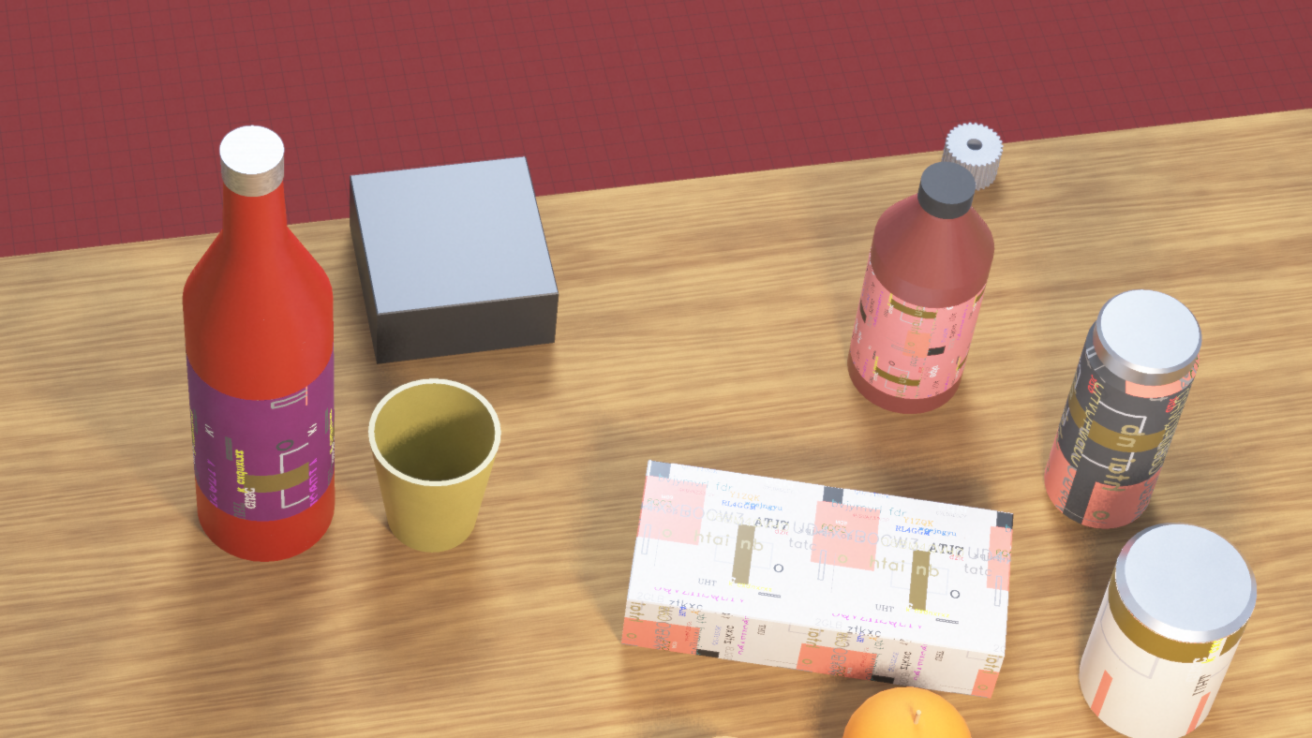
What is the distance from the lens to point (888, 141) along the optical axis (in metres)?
3.040

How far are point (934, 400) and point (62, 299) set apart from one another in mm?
508

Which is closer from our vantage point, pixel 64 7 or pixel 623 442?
pixel 623 442

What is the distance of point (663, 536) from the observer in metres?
1.670

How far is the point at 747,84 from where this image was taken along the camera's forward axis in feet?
10.073

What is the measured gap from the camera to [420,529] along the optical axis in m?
1.683

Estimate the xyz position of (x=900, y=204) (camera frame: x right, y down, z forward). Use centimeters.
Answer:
(13.5, -9.1, 171.1)

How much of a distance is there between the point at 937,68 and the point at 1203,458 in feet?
4.475

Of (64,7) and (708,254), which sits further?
(64,7)

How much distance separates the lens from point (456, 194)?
1799 mm

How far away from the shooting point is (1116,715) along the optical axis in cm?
165.6

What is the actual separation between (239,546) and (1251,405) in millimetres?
594

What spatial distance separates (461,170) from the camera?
1.810 metres

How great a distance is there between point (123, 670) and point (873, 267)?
0.465m

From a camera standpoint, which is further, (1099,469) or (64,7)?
(64,7)

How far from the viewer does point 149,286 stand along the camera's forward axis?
1.801 meters

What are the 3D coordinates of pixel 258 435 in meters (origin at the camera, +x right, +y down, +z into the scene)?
(-0.205, 0.034, 1.598)
